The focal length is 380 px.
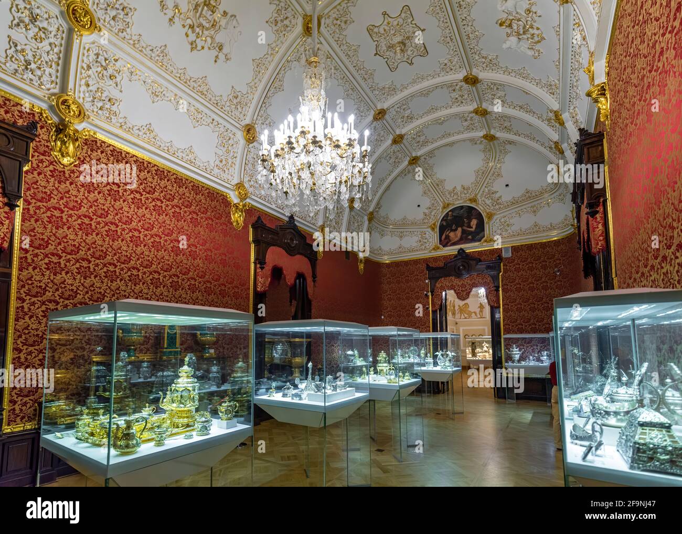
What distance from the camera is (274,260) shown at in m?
9.25

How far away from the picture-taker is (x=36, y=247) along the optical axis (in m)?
4.93

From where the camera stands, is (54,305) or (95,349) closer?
(95,349)

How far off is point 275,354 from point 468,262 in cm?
970

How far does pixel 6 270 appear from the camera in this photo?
180 inches

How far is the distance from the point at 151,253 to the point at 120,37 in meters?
3.28

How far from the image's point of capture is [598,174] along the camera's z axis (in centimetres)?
509

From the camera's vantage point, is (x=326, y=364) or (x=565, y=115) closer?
(x=326, y=364)

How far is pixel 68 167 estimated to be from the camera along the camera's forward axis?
5.38 metres

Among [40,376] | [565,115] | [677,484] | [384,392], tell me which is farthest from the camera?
[565,115]

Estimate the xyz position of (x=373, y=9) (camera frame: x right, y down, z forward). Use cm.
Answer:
(65, -507, 752)

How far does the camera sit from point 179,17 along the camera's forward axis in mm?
6094

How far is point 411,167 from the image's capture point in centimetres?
1376

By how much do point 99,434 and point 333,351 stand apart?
2566 millimetres

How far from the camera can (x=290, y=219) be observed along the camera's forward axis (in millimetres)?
9727

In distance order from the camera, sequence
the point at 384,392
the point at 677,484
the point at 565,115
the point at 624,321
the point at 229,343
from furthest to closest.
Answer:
the point at 565,115 → the point at 384,392 → the point at 229,343 → the point at 624,321 → the point at 677,484

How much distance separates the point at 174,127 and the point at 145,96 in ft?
2.45

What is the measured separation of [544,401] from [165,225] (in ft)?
35.8

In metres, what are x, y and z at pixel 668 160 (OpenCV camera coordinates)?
(2.01, -0.66, 2.35)

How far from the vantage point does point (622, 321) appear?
226 centimetres

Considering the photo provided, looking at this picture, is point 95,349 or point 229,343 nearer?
point 95,349

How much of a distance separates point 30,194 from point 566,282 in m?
12.9

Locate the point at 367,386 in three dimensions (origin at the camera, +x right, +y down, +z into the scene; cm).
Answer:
(37, 169, 539)
